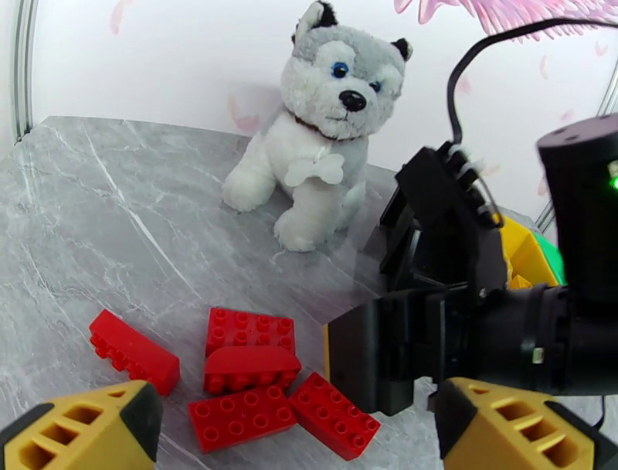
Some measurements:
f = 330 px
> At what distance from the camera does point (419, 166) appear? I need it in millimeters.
175 millimeters.
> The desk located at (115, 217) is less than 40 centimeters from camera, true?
Yes.
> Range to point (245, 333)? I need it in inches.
9 inches.
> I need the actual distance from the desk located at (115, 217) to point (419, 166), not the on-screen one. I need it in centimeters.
28 centimeters.
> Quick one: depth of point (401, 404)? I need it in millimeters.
145 millimeters.
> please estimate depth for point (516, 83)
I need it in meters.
0.44 meters.
